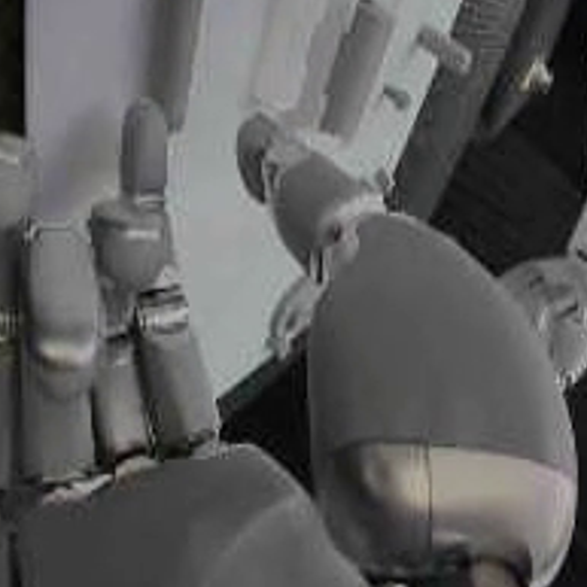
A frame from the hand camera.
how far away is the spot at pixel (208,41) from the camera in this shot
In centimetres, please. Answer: 15.2
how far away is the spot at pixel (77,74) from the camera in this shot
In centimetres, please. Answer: 11.6
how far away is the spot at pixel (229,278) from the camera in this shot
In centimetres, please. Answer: 27.9
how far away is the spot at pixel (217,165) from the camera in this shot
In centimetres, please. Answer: 20.3
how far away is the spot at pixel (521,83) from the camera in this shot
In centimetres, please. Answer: 139.6
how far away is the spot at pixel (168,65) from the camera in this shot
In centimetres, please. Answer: 13.0
